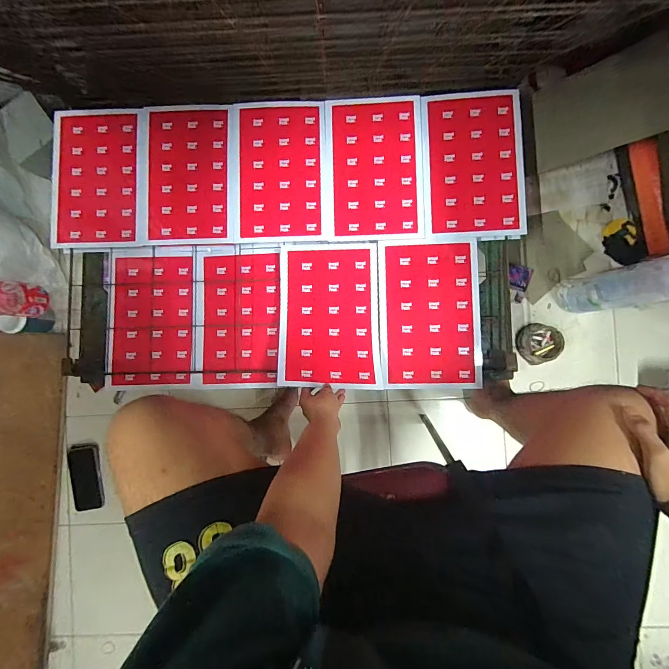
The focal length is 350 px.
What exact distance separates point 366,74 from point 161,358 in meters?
0.855

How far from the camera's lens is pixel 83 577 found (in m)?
1.017

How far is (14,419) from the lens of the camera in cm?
103.3

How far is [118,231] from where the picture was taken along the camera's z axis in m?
0.797

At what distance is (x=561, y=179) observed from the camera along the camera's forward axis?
94.3 centimetres

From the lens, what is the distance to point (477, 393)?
2.981ft

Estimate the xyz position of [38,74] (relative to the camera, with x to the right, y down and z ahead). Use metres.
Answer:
(-0.666, -0.585, 0.741)

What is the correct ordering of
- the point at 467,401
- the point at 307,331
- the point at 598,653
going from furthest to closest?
the point at 467,401, the point at 307,331, the point at 598,653

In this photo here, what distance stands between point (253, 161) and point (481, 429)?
87.3 centimetres

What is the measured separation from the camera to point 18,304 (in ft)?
2.743

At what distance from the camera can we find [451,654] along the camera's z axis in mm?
264

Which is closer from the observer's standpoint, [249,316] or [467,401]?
[249,316]

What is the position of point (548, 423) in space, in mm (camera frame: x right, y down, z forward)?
(304, 127, 509)

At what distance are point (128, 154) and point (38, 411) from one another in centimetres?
84.1

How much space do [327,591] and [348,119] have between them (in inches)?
34.05

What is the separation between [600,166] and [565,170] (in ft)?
0.273

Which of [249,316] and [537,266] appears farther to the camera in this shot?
[537,266]

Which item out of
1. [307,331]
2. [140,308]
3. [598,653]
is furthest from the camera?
[140,308]

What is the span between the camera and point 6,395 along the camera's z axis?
1.019m

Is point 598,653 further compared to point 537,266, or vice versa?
point 537,266

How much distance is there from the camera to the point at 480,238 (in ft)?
2.610

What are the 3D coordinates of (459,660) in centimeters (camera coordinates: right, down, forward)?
(8.9, 23.5, 25.8)

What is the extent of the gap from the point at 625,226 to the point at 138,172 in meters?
1.228
